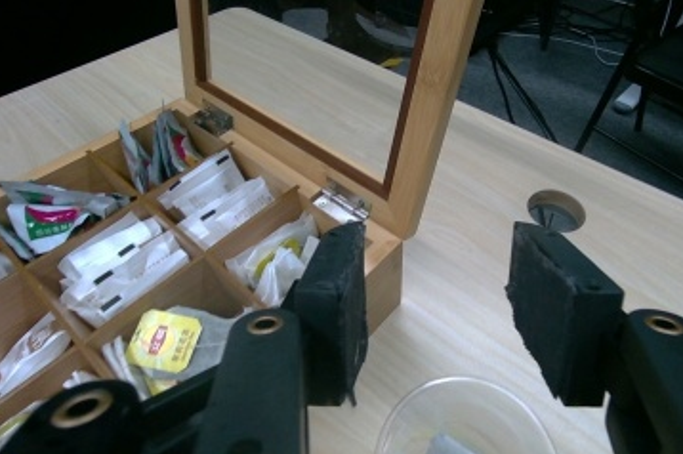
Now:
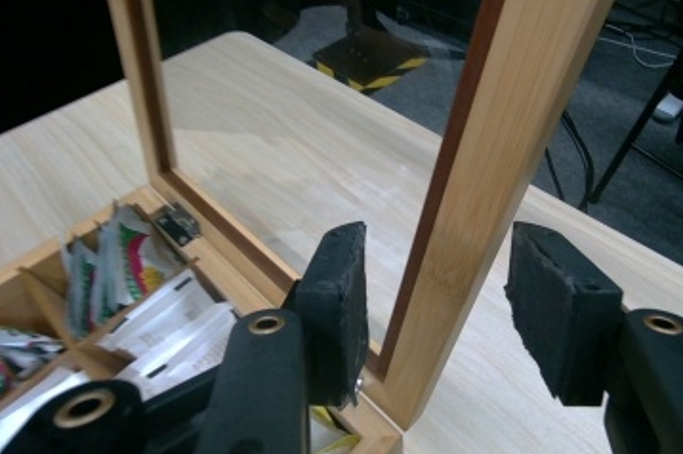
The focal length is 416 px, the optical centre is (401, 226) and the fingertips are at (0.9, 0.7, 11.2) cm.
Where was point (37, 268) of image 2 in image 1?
[100, 153]
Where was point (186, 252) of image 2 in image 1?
[222, 139]
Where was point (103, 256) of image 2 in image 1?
[157, 141]
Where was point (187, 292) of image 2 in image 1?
[225, 168]
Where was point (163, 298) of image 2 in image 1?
[207, 169]
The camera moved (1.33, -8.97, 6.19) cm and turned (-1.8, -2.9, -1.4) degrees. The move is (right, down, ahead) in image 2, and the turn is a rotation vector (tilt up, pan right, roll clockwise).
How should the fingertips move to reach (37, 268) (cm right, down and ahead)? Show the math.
In image 1: (100, 153)
Lens distortion: small
Corrected for the turn = (100, 153) rotated by (1.8, 2.9, 1.4) degrees = (131, 135)
Parallax in y = 135 − 268 = -133 px
Pixels from centre = 135 − 226 = -91 px
Depth = (focal length × move down − pixels from centre × move ahead) / parallax = (416 × (-8.97) − (-91) × 6.19) / (-133) = (-3731.52 − (-563.29)) / (-133) = -3168.23 / (-133) = 23.8 cm
Right of the camera ≈ -21.1 cm
Down from the camera ≈ 2.4 cm
From the fingertips = (right, down, depth) − fingertips = (-21.1, 2.4, 23.8) − (0.9, 0.7, 11.2) = (-22.0, 1.7, 12.6) cm
Is that point where the fingertips would close? no
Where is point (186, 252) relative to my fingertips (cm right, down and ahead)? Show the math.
In image 1: (222, 139)
Lens distortion: small
Corrected for the turn = (222, 139) rotated by (1.8, 2.9, 1.4) degrees = (248, 123)
Parallax in y = 123 − 252 = -129 px
Pixels from centre = 123 − 226 = -103 px
Depth = (focal length × move down − pixels from centre × move ahead) / parallax = (416 × (-8.97) − (-103) × 6.19) / (-129) = (-3731.52 − (-637.57)) / (-129) = -3093.95 / (-129) = 24.0 cm
Right of the camera = (x − centre x) × depth / focal length = (186 − 401) × 24.0 / 416 = -12.4 cm
Down from the camera = (y − centre y) × depth / focal length = (252 − 226) × 24.0 / 416 = 1.5 cm
From the fingertips = (right, down, depth) − fingertips = (-12.4, 1.5, 24.0) − (0.9, 0.7, 11.2) = (-13.3, 0.8, 12.8) cm
Is that point where the fingertips would close? no
